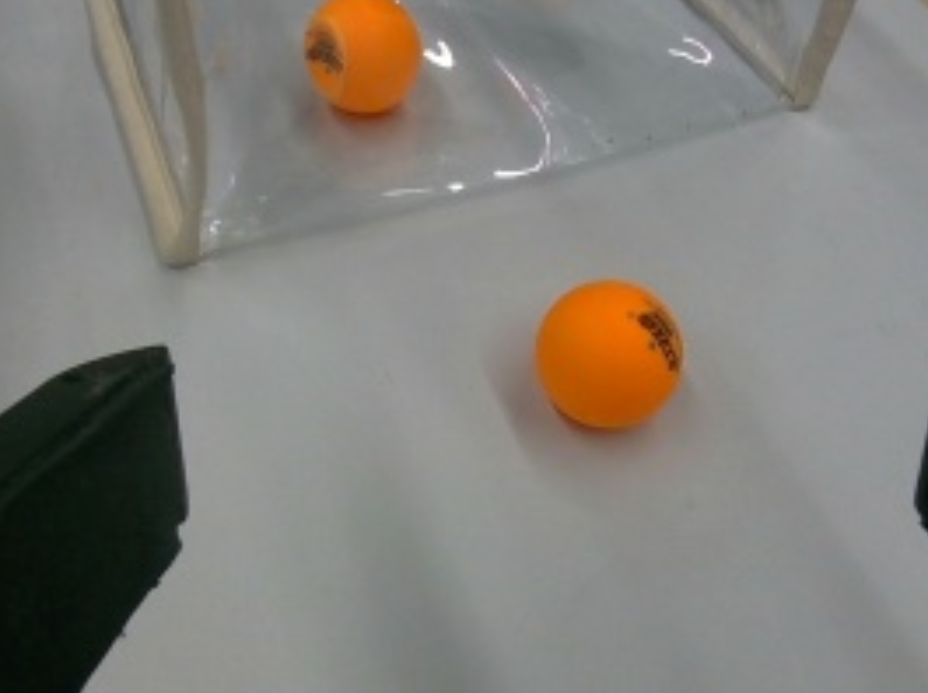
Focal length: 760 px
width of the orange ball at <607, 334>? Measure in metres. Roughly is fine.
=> around 0.04 metres
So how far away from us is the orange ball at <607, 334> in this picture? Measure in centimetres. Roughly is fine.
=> around 19 centimetres
